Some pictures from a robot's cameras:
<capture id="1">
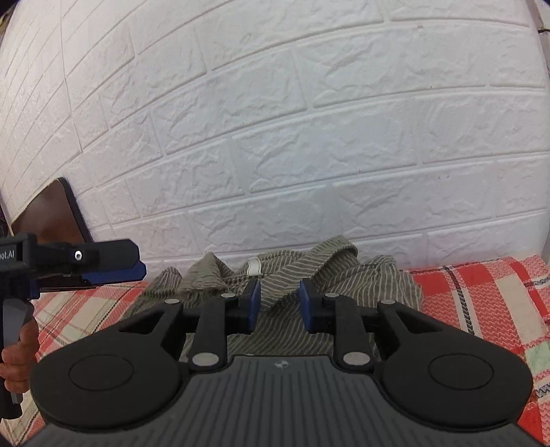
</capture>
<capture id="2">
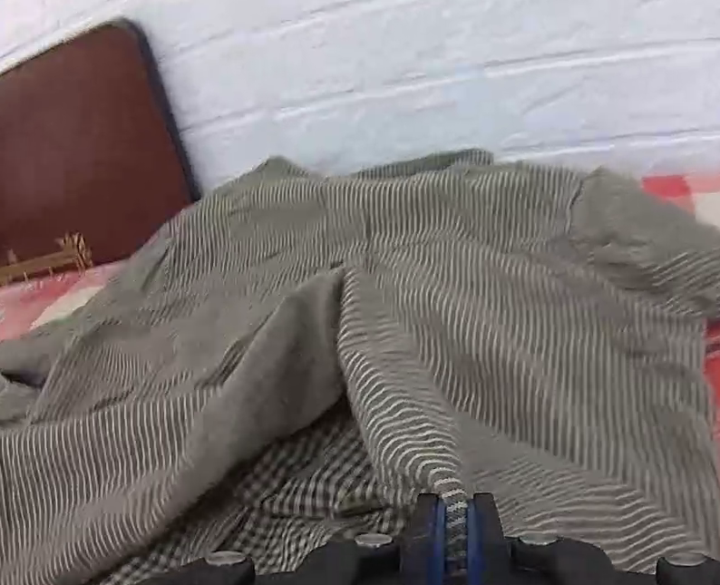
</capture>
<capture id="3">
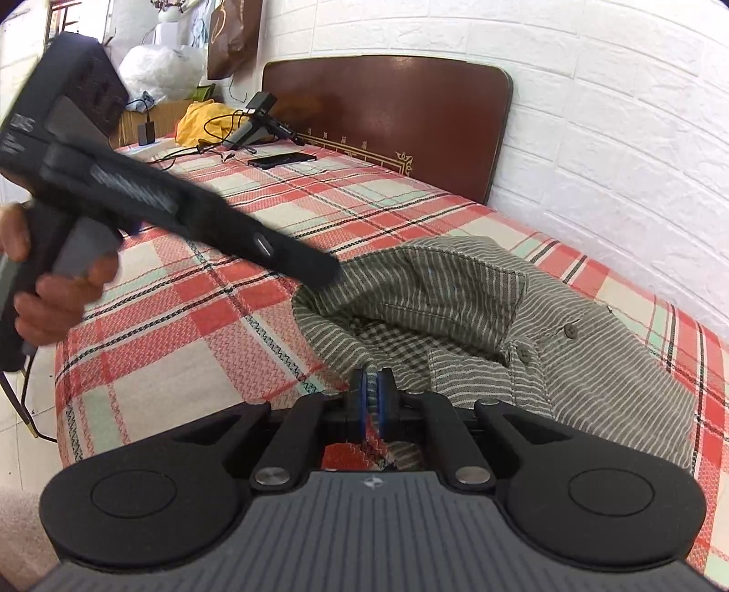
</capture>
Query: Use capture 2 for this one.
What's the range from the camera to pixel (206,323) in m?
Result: 0.477 m
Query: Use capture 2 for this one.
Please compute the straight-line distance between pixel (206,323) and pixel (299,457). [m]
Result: 0.199 m
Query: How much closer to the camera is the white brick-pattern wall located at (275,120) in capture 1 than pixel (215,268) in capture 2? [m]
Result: 0.287 m
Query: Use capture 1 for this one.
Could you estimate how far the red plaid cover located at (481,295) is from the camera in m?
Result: 0.167 m
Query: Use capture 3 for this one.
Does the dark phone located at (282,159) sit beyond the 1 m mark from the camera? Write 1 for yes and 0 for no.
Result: 0
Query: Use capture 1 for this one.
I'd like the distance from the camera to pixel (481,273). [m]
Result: 0.188 m
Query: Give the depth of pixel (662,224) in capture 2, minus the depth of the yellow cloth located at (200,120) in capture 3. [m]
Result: -0.456 m
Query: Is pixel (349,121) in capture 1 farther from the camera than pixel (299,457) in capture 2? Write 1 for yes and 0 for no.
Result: 0
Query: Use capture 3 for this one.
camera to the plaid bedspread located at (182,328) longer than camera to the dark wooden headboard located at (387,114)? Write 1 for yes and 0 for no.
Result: 0
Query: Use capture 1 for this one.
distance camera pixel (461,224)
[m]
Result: 0.245 m
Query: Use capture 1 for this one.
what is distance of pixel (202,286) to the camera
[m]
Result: 0.185 m
